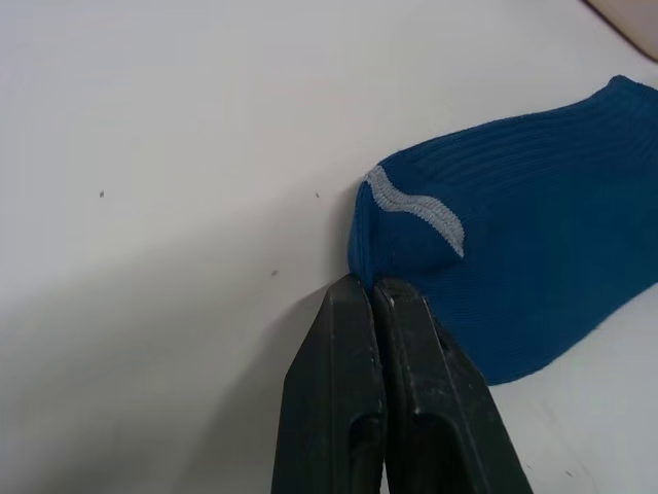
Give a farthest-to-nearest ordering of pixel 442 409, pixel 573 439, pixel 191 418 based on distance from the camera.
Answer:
pixel 573 439, pixel 191 418, pixel 442 409

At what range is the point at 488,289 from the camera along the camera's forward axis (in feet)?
0.365

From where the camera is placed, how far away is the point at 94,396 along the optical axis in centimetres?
7.8

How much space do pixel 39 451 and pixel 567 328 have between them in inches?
5.15

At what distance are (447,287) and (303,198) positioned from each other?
0.151 feet

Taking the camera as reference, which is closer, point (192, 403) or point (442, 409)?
point (442, 409)

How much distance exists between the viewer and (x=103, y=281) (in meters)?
0.088

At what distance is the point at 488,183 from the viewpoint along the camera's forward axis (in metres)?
0.125

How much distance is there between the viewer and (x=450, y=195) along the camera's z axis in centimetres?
11.7

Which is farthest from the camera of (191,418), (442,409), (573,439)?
(573,439)

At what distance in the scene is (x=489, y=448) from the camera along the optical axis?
0.055m

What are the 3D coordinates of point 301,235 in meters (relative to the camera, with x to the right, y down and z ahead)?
(-0.007, -0.003, 0.108)

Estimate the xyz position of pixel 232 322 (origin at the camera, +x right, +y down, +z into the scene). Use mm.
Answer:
(-22, 18, 93)

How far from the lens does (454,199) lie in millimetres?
117

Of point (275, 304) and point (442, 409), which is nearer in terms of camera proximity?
point (442, 409)

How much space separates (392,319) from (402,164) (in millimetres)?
61

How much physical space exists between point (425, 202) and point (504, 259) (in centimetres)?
3.0

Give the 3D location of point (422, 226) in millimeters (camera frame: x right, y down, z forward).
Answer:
(24, -5, 104)

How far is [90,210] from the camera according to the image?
0.095m

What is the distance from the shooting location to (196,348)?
8.9cm

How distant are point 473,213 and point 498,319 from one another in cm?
3.0

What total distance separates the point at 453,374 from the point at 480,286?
0.052m

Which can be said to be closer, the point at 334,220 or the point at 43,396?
the point at 43,396
